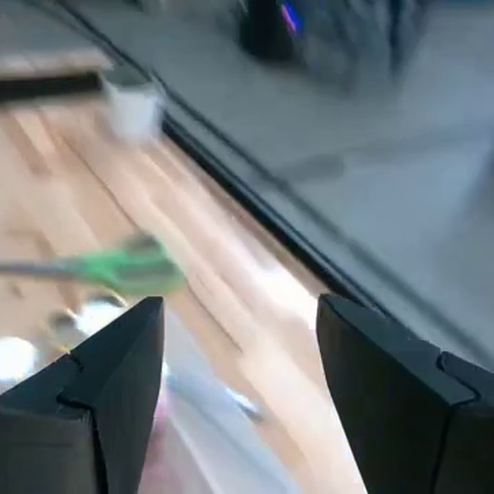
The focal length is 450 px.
[INFO] range to the pale bottle cap located at (x=7, y=360): 24 centimeters
[INFO] range to the green scissors located at (x=93, y=265): 44 centimeters
[INFO] the green scissors located at (x=93, y=265) horizontal side vs hand: left
[INFO] planar TCP move to the pale bottle cap located at (x=7, y=360): left: 12 centimeters, down: 9 centimeters
